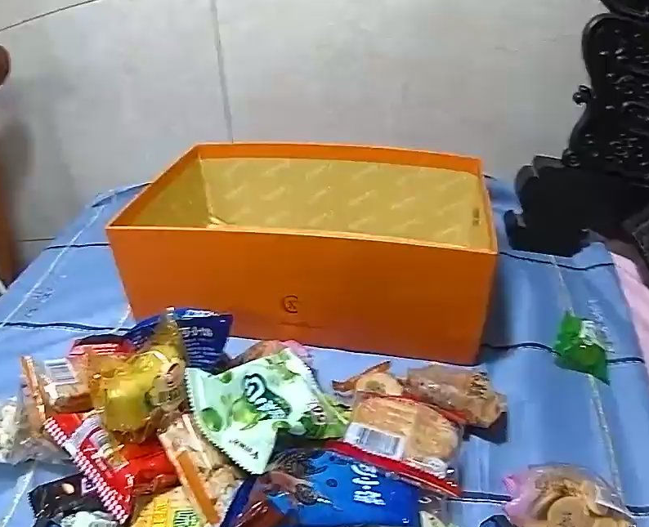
What's the camera depth reading for point (628, 84)?
=> 18.6 inches
Compute the depth of point (91, 336) in camera coordinates.
=> 17.2 inches
Would you say point (400, 299) or point (342, 12) is farther from the camera?
=> Point (342, 12)
